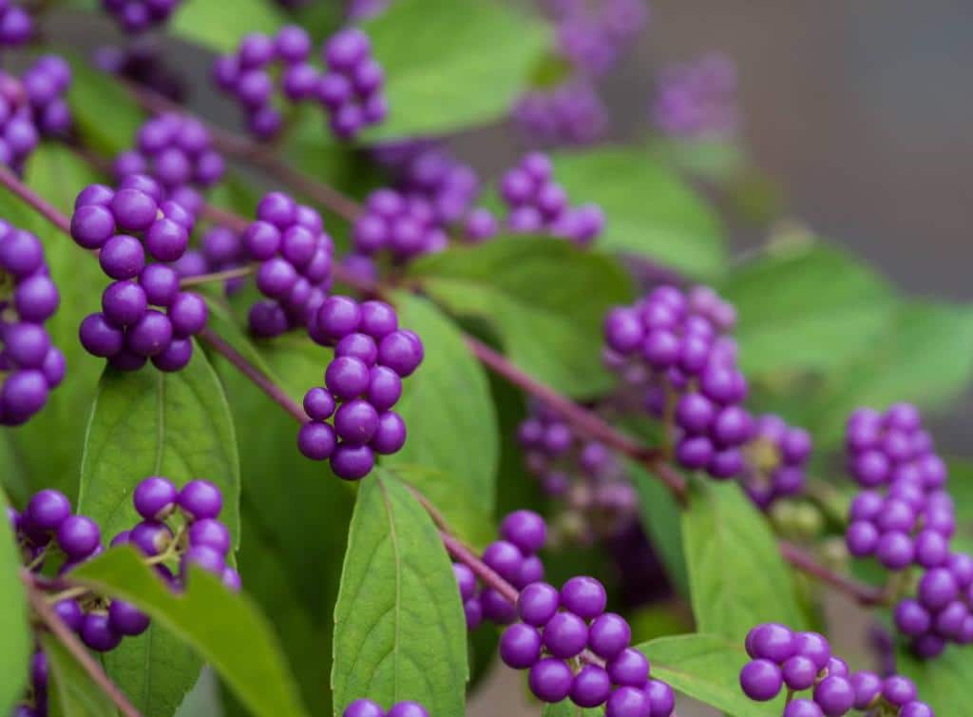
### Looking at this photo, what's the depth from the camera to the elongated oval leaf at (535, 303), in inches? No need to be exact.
9 inches

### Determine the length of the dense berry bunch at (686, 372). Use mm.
23 millimeters

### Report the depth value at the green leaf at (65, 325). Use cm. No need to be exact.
19 centimeters

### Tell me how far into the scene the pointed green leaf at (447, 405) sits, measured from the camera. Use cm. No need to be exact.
20 centimeters

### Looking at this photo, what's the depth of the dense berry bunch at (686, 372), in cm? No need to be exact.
20 centimeters

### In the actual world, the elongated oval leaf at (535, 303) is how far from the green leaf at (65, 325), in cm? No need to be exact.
6 centimeters

